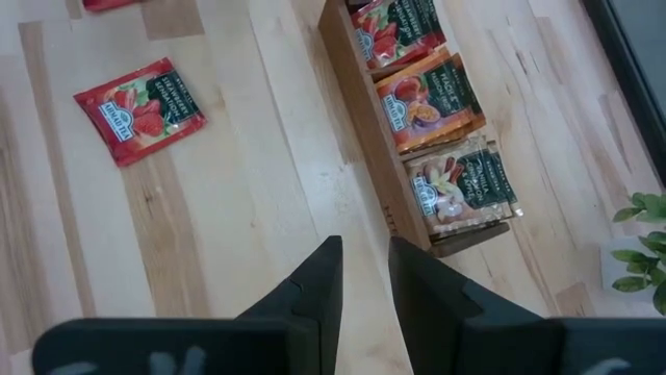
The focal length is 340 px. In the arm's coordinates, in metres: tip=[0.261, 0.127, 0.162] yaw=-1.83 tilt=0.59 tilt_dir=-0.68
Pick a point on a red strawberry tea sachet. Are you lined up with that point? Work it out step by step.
Red strawberry tea sachet: at (142, 109)
Spot straight below the gripper: (290, 249)
Offset right in the image ≈ -0.120 m
Offset up in the image ≈ 0.108 m
Image right, in the arm's axes = (cos(yaw), sin(yaw)) = (cos(-1.83), sin(-1.83)) = (-0.256, -0.967)
Image up, in the arm's axes = (-sin(yaw), cos(yaw)) = (0.967, -0.256)
Move = offset right * image right + offset up * image up = -0.120 * (-0.256, -0.967) + 0.108 * (0.967, -0.256) = (0.135, 0.088) m
Target = tip + move = (0.261, 0.127) + (0.135, 0.088) = (0.396, 0.215) m
Distance to move = sqrt(0.135^2 + 0.088^2) = 0.161 m
Lined up (within 0.02 m)? 0.161 >= 0.02, so no
